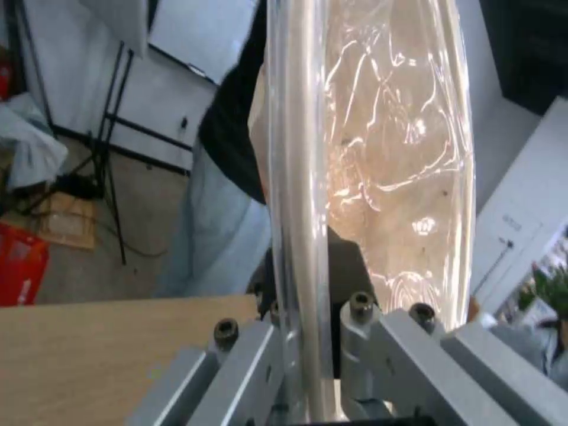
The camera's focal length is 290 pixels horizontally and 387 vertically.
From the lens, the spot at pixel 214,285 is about 96 cm away.
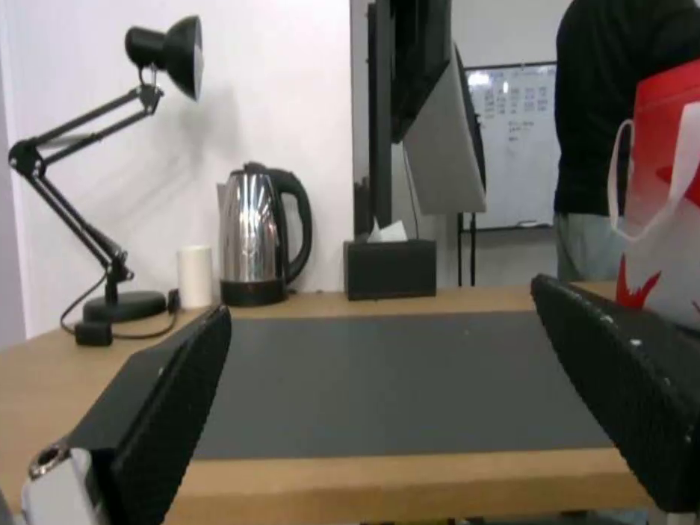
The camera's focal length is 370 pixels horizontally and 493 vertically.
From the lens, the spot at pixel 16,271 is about 88 cm away.
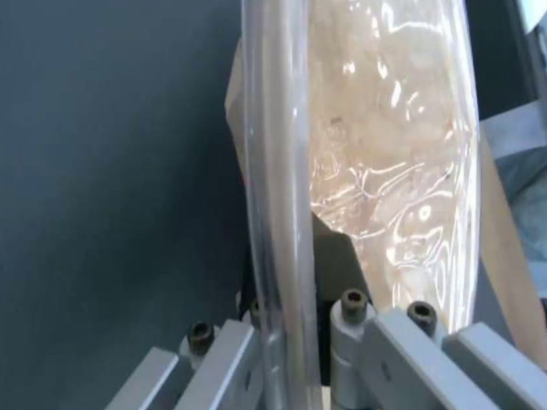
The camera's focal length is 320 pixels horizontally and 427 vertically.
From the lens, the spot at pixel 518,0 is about 39 cm away.
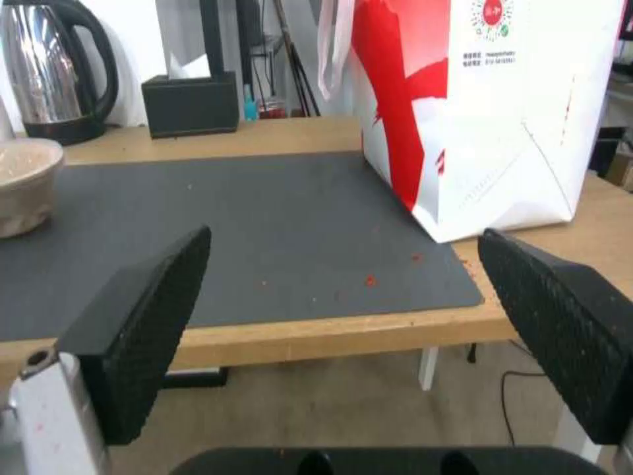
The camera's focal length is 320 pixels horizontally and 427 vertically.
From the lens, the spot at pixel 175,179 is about 56 cm away.
